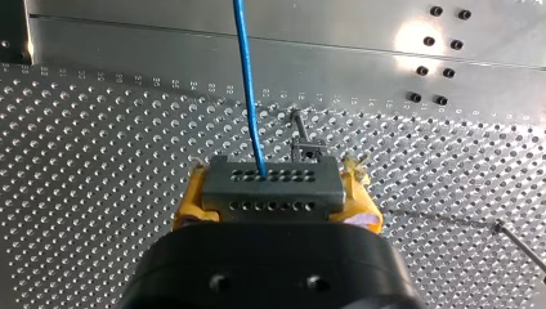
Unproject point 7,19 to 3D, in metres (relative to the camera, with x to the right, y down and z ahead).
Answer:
(-0.289, -0.157, 0.418)

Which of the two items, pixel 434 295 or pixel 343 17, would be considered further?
pixel 434 295

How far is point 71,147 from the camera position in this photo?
48.0cm

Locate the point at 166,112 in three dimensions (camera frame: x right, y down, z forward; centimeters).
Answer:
(-13.0, -6.3, 46.7)

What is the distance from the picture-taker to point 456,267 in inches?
21.66

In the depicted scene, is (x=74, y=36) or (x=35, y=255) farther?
(x=35, y=255)

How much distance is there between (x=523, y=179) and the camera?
0.497 meters

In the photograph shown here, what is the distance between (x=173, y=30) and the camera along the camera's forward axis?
41.7 centimetres

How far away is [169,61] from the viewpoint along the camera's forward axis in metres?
0.434

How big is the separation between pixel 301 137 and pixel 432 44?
6.95 inches

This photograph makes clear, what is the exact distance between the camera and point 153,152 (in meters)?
0.484

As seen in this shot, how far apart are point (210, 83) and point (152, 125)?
90 mm

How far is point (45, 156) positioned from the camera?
1.589 ft

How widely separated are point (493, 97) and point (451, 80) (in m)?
0.057

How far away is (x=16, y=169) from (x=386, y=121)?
0.466 meters

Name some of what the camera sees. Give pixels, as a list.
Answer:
- connector (271, 187)

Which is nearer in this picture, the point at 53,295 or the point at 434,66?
the point at 434,66

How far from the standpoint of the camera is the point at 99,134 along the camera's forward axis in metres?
0.474
